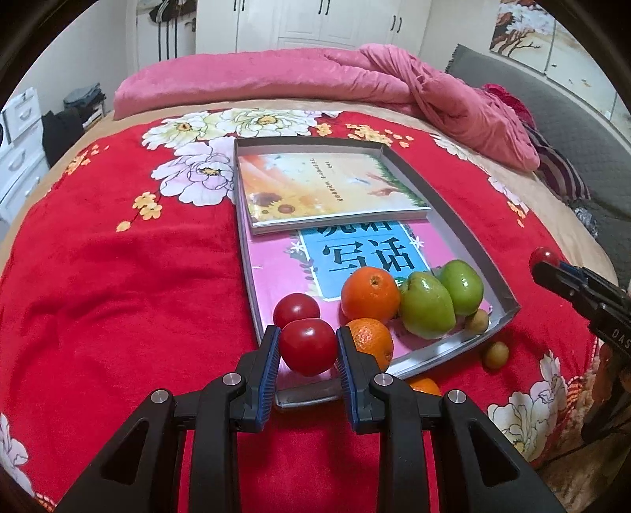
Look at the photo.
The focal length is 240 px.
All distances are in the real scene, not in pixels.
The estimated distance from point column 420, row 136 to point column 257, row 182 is thirty-nine centimetres.
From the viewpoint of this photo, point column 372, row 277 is fifteen centimetres away.
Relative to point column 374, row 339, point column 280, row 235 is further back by nine centimetres.
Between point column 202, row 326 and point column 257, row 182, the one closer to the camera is point column 202, row 326.
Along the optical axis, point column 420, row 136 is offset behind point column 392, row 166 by eleven centimetres.
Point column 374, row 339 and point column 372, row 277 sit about four centimetres from each other.
